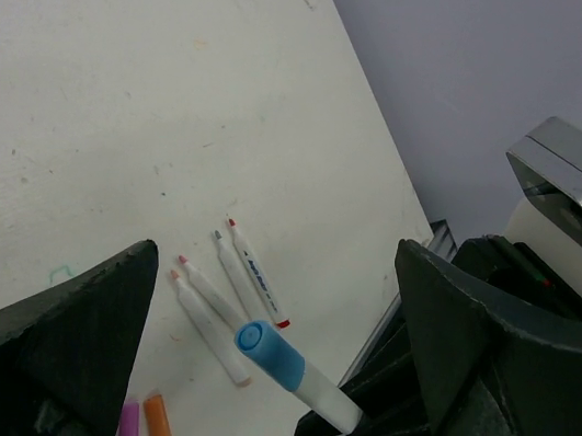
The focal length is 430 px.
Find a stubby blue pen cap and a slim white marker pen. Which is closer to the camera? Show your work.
Stubby blue pen cap: at (259, 340), depth ≈ 13.2 cm
Slim white marker pen: at (257, 272), depth ≈ 38.6 cm
Depths: 13.2 < 38.6
Closer to the camera: stubby blue pen cap
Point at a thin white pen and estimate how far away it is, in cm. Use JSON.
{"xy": [201, 283], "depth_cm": 33.6}
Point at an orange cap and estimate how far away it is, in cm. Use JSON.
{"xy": [153, 408], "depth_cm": 27.8}
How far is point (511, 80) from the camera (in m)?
0.647
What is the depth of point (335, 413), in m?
0.169
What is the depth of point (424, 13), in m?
0.680
